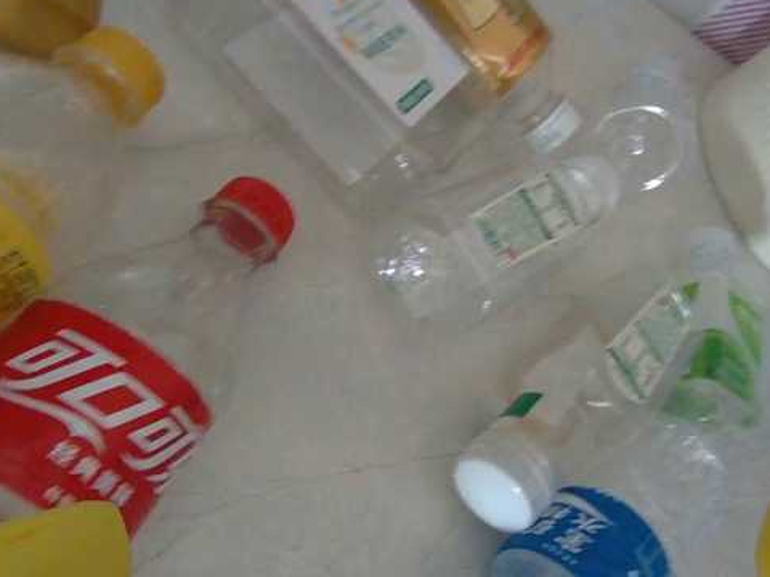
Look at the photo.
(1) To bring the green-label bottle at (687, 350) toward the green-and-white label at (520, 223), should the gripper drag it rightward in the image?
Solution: no
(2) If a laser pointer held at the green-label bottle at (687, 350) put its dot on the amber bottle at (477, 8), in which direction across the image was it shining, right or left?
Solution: left
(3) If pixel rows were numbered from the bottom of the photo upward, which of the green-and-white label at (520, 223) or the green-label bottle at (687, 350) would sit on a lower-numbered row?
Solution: the green-label bottle
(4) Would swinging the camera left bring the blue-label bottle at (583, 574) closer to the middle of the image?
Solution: no
